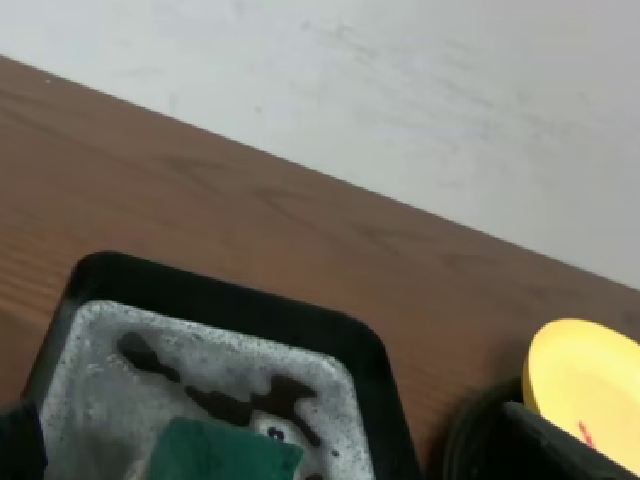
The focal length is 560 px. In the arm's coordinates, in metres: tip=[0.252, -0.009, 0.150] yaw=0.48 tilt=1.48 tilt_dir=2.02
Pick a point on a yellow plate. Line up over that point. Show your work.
Yellow plate: pixel (605, 388)
Going straight down, the gripper lands: below the picture
Gap right in the picture ≈ 0.329 m
Gap up in the picture ≈ 0.234 m
Picture right, in the arm's axes = (cos(yaw), sin(yaw)) = (cos(0.48), sin(0.48)) = (0.887, 0.462)
Picture up, in the arm's axes = (-sin(yaw), cos(yaw)) = (-0.462, 0.887)
Move = gap right × picture right + gap up × picture up = 0.329 × (0.887, 0.462) + 0.234 × (-0.462, 0.887) = (0.184, 0.360) m
Goal = tip + move = (0.252, -0.009) + (0.184, 0.360) = (0.436, 0.351) m
Distance to move = √(0.184² + 0.360²) = 0.404 m
Lined up before moving (within 0.02 m)? 0.404 ≥ 0.02, so no
